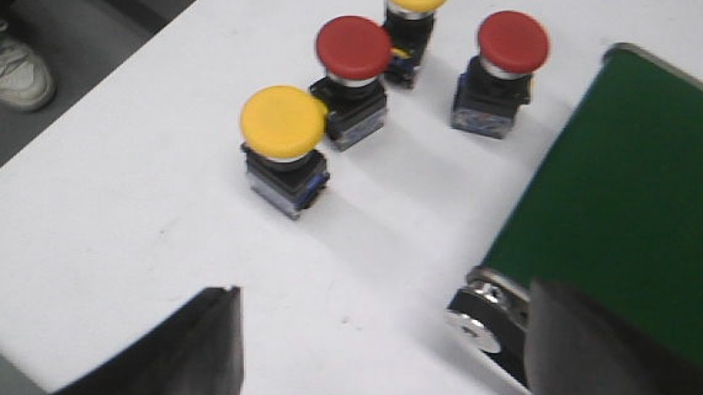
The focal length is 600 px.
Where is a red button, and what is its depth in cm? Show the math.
Position in the image: (352, 46)
Edges: (315, 47), (390, 47)
Size in the image = 390 − 315 = 75 px
Actual size ≈ 3.7 cm
Depth = focal length × actual size / size in the image = 600 × 3.7 / 75 = 29.6 cm
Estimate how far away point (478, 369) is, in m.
0.309
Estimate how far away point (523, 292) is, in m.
0.255
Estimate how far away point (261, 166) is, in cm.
30.0
